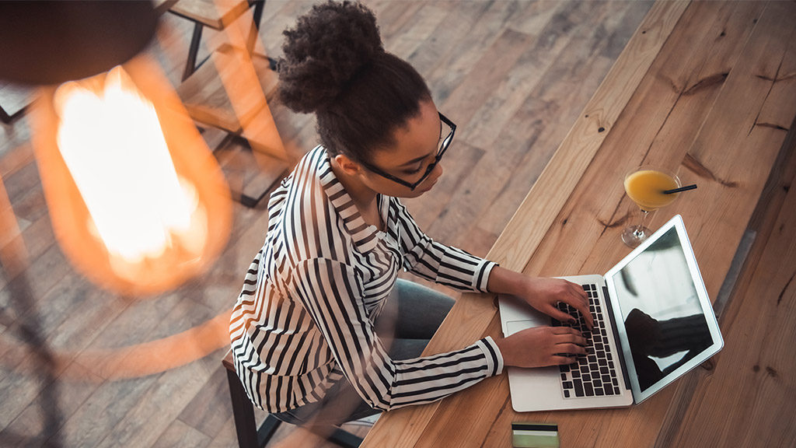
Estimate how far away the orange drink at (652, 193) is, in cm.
138.0
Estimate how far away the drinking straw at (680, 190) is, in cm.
131.5
